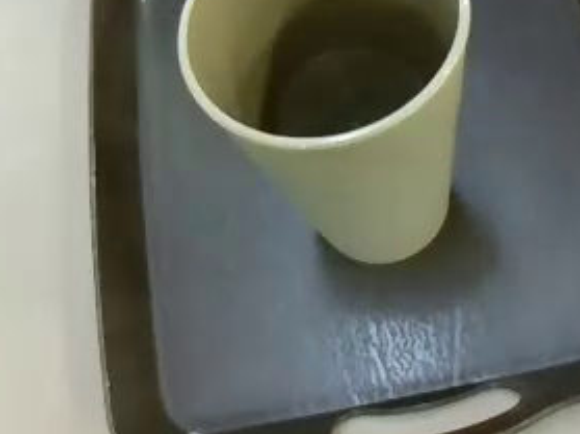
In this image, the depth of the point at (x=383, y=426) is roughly 0.328 meters.
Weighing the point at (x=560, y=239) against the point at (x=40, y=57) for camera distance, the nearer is the point at (x=560, y=239).
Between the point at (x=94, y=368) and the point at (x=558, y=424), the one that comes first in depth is the point at (x=558, y=424).
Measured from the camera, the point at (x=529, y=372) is 0.321 meters away.
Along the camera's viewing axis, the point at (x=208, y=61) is 0.241 meters out.
